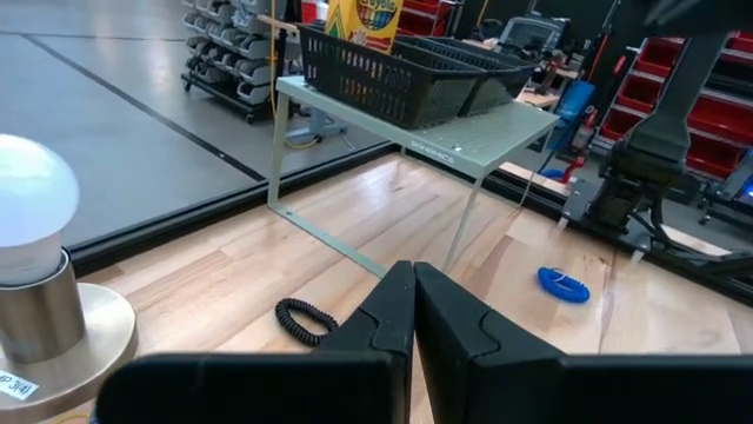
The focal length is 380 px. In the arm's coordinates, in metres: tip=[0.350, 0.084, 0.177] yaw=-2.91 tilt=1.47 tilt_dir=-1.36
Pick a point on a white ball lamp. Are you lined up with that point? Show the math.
White ball lamp: pixel (68, 339)
Spot straight below the gripper: below the image
Error right in the image ≈ -0.178 m
Error up in the image ≈ 0.087 m
Image right, in the arm's axes = (cos(yaw), sin(yaw)) = (cos(-2.91), sin(-2.91)) = (-0.973, -0.230)
Image up, in the arm's axes = (-sin(yaw), cos(yaw)) = (0.230, -0.973)
Move = error right * image right + error up * image up = -0.178 * (-0.973, -0.230) + 0.087 * (0.230, -0.973) = (0.193, -0.044) m
New position = tip + move = (0.350, 0.084) + (0.193, -0.044) = (0.543, 0.040) m
Distance to move = sqrt(0.193^2 + (-0.044)^2) = 0.198 m
Lined up (within 0.02 m)? 0.198 >= 0.02, so no
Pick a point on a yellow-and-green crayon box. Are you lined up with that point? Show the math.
Yellow-and-green crayon box: pixel (361, 19)
Spot straight below the gripper: below the image
Error right in the image ≈ -0.043 m
Error up in the image ≈ 0.293 m
Image right, in the arm's axes = (cos(yaw), sin(yaw)) = (cos(-2.91), sin(-2.91)) = (-0.973, -0.230)
Image up, in the arm's axes = (-sin(yaw), cos(yaw)) = (0.230, -0.973)
Move = error right * image right + error up * image up = -0.043 * (-0.973, -0.230) + 0.293 * (0.230, -0.973) = (0.109, -0.275) m
New position = tip + move = (0.350, 0.084) + (0.109, -0.275) = (0.459, -0.191) m
Distance to move = sqrt(0.109^2 + (-0.275)^2) = 0.296 m
Lined up (within 0.02 m)? 0.296 >= 0.02, so no
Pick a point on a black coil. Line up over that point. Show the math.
Black coil: pixel (288, 305)
Spot straight below the gripper: below the image
Error right in the image ≈ -0.056 m
Error up in the image ≈ 0.167 m
Image right, in the arm's axes = (cos(yaw), sin(yaw)) = (cos(-2.91), sin(-2.91)) = (-0.973, -0.230)
Image up, in the arm's axes = (-sin(yaw), cos(yaw)) = (0.230, -0.973)
Move = error right * image right + error up * image up = -0.056 * (-0.973, -0.230) + 0.167 * (0.230, -0.973) = (0.093, -0.150) m
New position = tip + move = (0.350, 0.084) + (0.093, -0.150) = (0.443, -0.066) m
Distance to move = sqrt(0.093^2 + (-0.150)^2) = 0.176 m
Lined up before moving (within 0.02 m)? 0.176 >= 0.02, so no
